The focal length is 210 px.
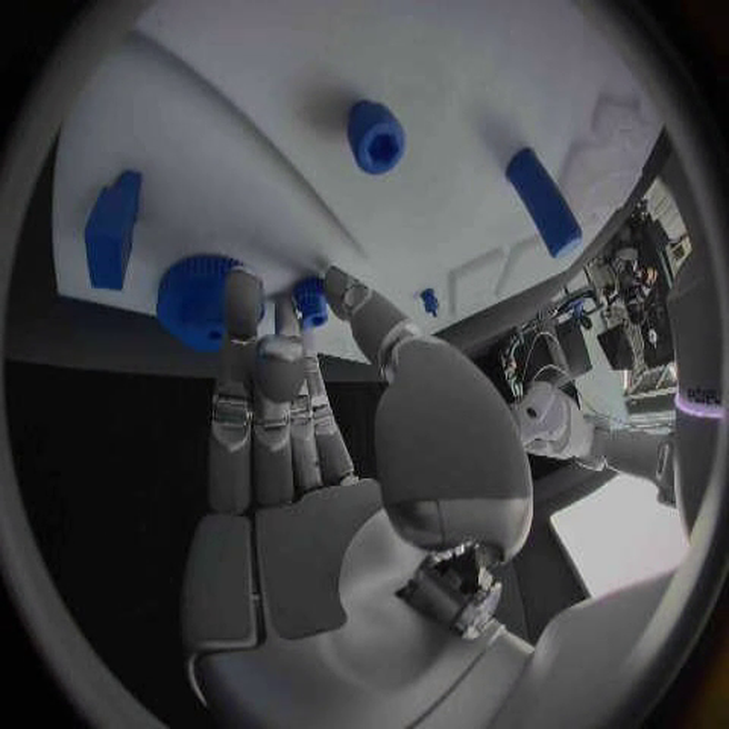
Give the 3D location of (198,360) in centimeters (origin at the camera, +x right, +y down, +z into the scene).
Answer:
(-17.3, -0.3, 18.1)

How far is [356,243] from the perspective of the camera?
0.106m

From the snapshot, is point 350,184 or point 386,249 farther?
point 386,249

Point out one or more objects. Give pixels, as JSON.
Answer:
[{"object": "flat blue block", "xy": [111, 228]}]

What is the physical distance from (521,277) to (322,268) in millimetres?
242

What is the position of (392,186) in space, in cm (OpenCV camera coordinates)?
(1.4, -5.8, 7.1)

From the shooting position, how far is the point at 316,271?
0.119m

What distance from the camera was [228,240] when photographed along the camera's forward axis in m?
0.077

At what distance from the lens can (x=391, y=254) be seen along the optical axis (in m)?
0.118

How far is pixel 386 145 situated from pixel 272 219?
5.8cm

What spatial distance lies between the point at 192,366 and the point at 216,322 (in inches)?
6.02

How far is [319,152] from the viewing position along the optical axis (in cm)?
5.0

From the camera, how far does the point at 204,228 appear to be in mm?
66

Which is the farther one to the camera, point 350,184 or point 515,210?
point 515,210

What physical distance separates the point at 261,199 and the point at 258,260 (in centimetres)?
3.2

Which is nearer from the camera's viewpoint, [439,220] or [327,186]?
[327,186]

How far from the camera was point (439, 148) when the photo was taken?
0.184ft

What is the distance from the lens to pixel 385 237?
0.331 ft
